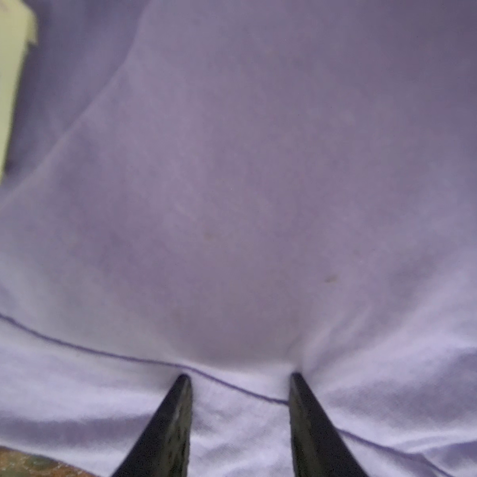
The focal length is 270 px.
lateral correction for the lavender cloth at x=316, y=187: Right
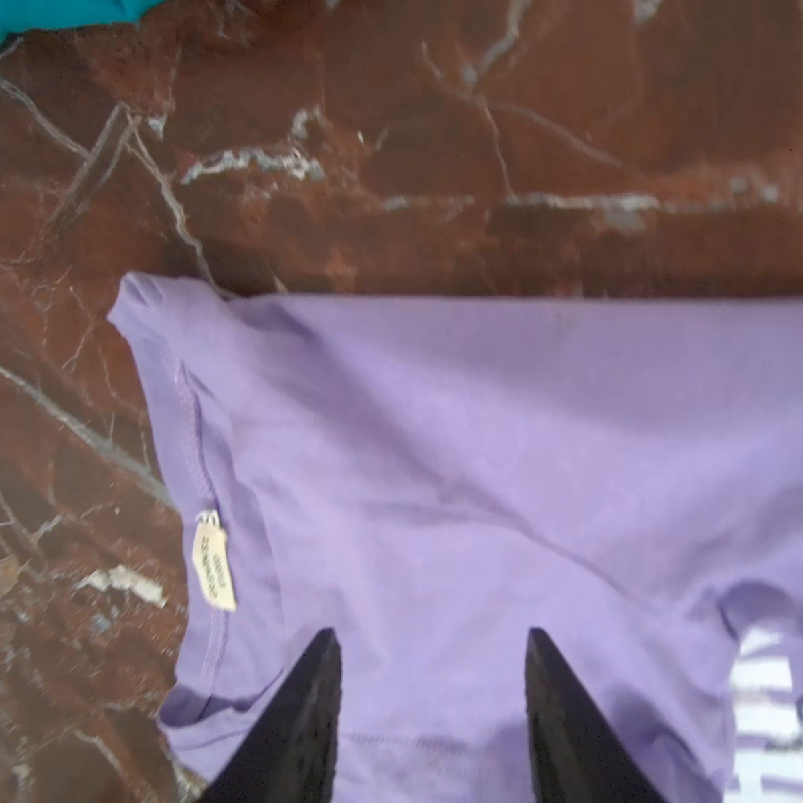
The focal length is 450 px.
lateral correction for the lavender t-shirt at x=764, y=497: Right
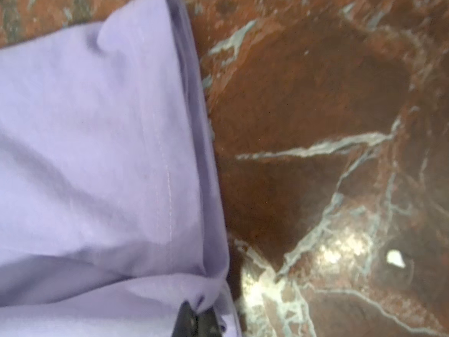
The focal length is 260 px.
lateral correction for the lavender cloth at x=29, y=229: Left
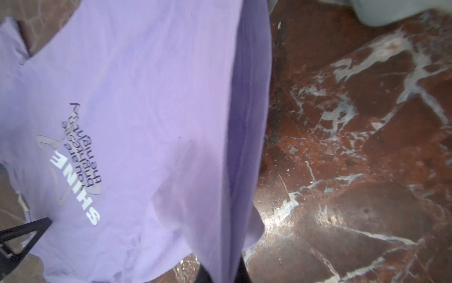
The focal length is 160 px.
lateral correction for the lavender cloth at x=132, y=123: Left
